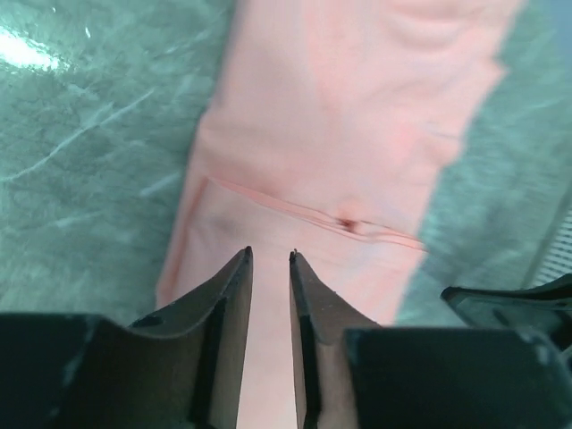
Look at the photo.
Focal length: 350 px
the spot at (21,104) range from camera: 0.158 metres
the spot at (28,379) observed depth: 0.030 metres
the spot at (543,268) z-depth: 0.537 metres
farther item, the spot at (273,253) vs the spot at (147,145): the spot at (273,253)
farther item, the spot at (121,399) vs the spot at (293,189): the spot at (293,189)
